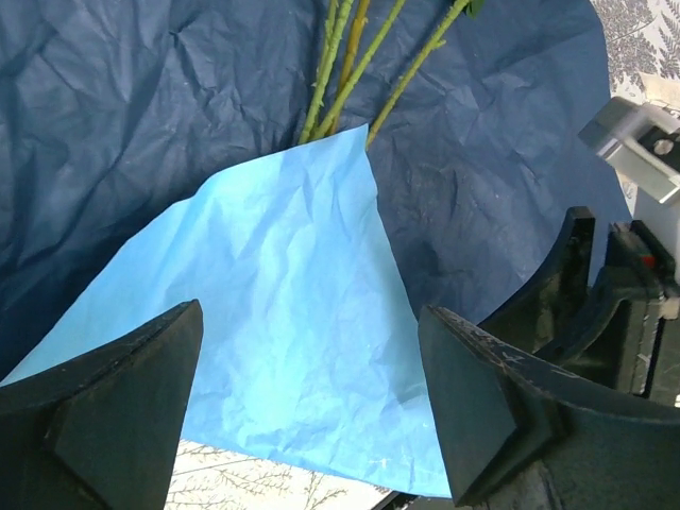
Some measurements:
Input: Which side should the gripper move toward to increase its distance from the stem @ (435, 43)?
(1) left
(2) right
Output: (1) left
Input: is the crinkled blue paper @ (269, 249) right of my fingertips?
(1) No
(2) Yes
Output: (1) No
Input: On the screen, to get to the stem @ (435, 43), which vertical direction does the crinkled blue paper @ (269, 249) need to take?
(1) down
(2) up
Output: (2) up
